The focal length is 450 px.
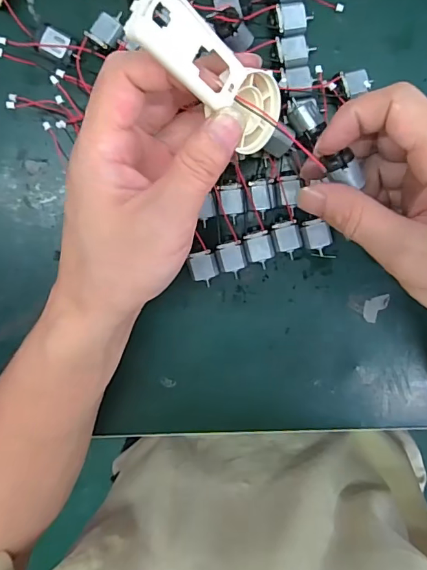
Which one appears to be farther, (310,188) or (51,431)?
(51,431)

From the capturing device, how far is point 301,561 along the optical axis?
0.27 metres

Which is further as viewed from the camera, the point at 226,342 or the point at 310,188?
the point at 226,342

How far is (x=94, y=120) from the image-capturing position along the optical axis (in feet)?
0.64

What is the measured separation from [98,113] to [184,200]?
0.169 feet

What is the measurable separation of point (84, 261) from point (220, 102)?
9.2 centimetres

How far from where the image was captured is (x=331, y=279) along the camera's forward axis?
0.31 meters

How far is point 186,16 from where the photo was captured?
0.16 meters

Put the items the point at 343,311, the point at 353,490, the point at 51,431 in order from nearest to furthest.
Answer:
the point at 51,431 < the point at 343,311 < the point at 353,490

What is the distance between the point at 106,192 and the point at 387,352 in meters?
0.23

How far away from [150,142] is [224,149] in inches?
1.70

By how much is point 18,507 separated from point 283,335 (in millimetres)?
189

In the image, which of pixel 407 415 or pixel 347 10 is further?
pixel 407 415

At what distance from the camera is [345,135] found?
199 millimetres

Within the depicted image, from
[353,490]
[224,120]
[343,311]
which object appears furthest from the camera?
[353,490]

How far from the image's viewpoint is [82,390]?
0.26 metres

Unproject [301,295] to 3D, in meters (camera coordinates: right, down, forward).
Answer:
(0.063, 0.007, 0.314)

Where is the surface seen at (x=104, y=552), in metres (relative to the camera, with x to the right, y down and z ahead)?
(-0.067, 0.167, 0.307)

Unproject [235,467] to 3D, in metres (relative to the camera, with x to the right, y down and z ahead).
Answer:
(0.019, 0.144, 0.370)

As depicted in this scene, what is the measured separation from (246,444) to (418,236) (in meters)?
0.27

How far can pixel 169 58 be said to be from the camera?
16.8 centimetres

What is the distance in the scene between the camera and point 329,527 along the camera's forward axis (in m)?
0.30

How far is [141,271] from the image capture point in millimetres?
202
